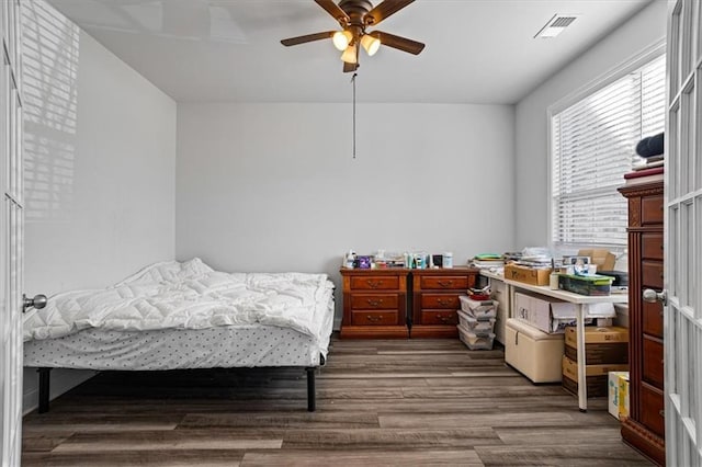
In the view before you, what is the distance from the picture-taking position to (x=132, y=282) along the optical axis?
347 cm

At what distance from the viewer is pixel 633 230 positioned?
1.97m

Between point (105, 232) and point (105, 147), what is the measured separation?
72 cm

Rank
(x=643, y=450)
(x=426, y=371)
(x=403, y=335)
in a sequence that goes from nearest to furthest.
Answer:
(x=643, y=450), (x=426, y=371), (x=403, y=335)

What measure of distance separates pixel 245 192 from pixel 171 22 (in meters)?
2.03

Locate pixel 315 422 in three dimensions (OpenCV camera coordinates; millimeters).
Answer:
(-208, 1103, 2244)

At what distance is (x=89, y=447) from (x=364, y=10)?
2886mm

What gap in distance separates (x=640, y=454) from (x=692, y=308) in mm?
1293

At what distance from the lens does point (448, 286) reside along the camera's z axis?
13.6 feet

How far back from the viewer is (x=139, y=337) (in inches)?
91.4

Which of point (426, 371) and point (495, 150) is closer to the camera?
point (426, 371)

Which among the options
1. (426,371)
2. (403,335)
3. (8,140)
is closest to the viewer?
(8,140)

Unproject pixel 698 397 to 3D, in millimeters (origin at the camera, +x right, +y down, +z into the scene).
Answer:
(895, 423, 992)

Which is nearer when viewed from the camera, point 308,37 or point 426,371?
point 308,37

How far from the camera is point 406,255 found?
4.27 meters

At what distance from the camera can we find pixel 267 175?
455cm

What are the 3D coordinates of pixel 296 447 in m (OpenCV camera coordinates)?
(-0.28, 1.11, 1.98)

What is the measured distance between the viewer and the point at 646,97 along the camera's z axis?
266 centimetres

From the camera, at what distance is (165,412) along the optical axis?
2.37m

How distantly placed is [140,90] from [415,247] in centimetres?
332

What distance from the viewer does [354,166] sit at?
15.0ft

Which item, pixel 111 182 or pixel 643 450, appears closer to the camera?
pixel 643 450

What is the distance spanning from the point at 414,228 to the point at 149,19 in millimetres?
3216
